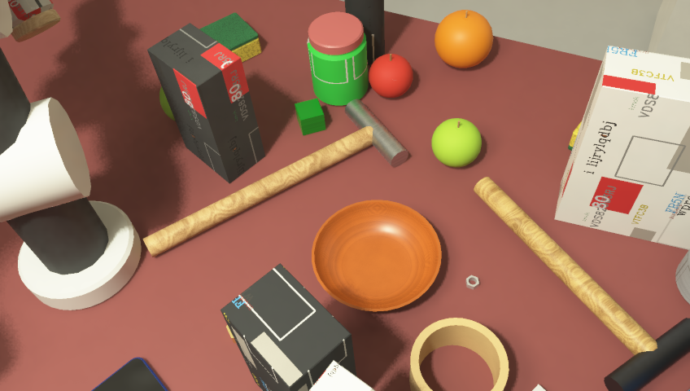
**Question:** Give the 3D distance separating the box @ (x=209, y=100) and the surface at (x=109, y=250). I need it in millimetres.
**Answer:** 204 millimetres

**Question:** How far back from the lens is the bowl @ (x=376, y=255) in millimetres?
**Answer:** 726 millimetres

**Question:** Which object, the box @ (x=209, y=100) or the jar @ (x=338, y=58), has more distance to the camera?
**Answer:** the jar

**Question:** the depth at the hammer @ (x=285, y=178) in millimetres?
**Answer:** 777 millimetres

